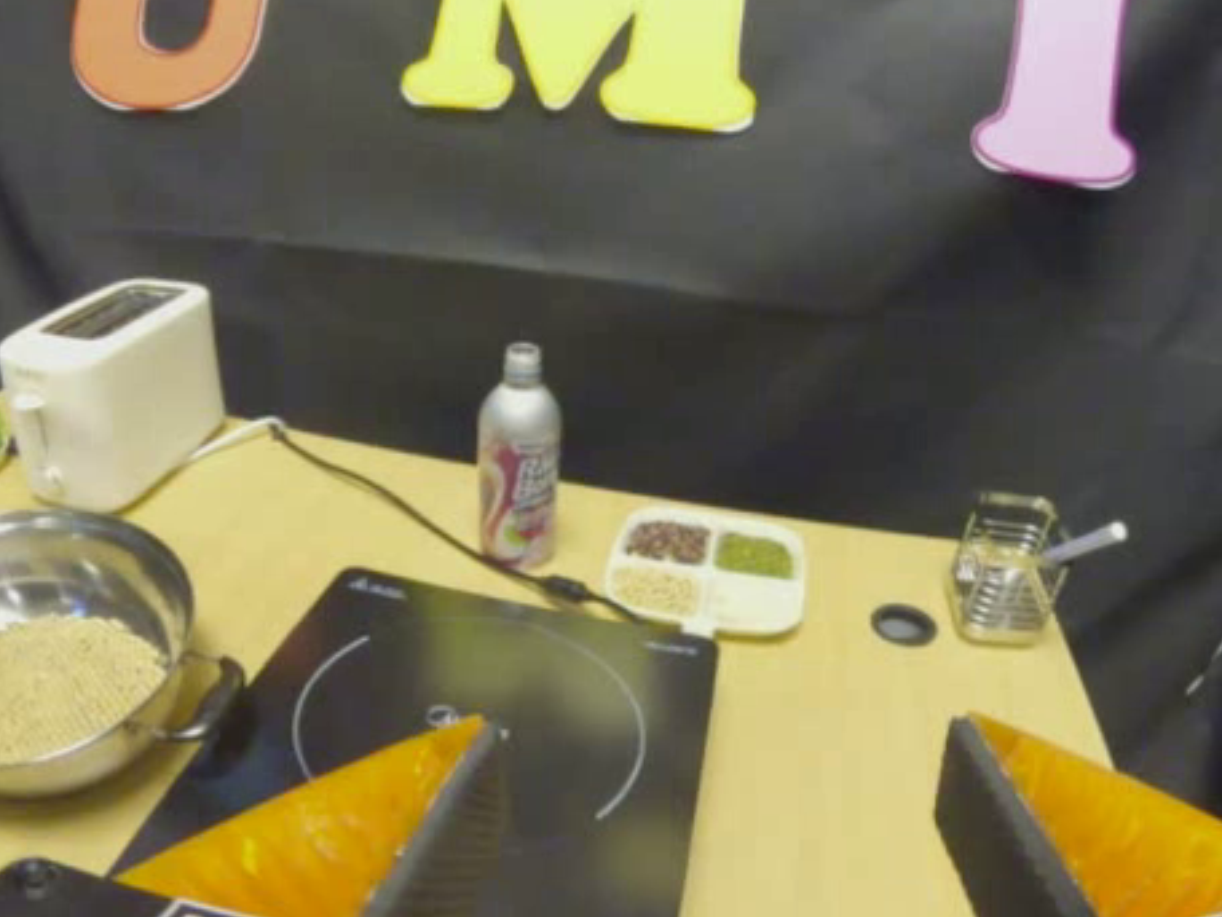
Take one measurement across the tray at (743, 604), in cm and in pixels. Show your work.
True span ~ 16.3 cm
Edge pixels: (610, 558), (804, 585)
Span in pixels = sqrt((804 - 610)**2 + (585 - 558)**2) = 196 px
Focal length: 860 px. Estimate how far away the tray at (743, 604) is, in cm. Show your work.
Depth = focal length * true span / span in pixels = 860 * 16.3 / 196 = 71.5 cm
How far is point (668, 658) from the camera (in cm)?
54.9
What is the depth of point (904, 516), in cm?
94.2
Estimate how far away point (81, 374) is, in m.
0.577
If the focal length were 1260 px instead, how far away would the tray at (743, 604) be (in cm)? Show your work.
Depth = focal length * true span / span in pixels = 1260 * 16.3 / 196 = 104.8 cm
